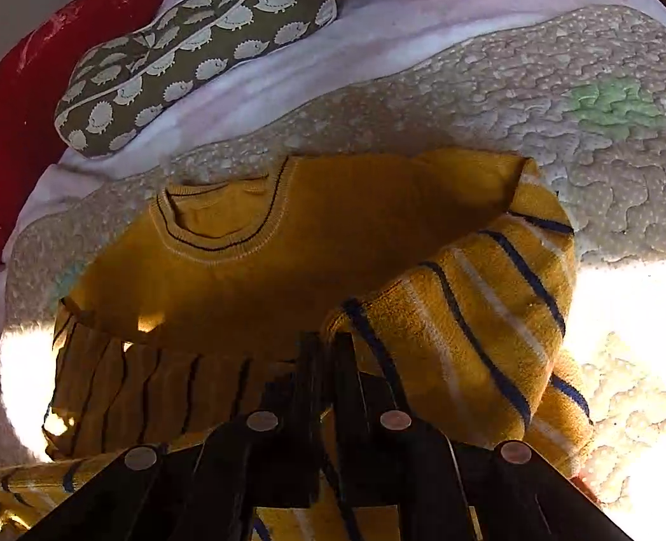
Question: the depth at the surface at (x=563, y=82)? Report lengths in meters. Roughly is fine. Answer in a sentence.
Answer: The surface at (x=563, y=82) appears at a camera distance of 0.24 m.

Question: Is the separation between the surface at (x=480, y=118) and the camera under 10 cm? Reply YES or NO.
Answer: NO

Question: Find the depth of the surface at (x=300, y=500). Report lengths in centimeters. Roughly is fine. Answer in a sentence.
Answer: The distance from the camera to the surface at (x=300, y=500) is 7 cm.

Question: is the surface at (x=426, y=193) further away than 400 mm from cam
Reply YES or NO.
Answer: NO

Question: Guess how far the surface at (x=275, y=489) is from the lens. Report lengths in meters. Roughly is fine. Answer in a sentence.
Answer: The range from the camera to the surface at (x=275, y=489) is 0.07 m.

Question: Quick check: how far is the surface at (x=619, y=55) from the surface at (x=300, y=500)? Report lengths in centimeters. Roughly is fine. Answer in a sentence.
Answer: Going straight from the surface at (x=619, y=55) to the surface at (x=300, y=500) covers 36 cm.

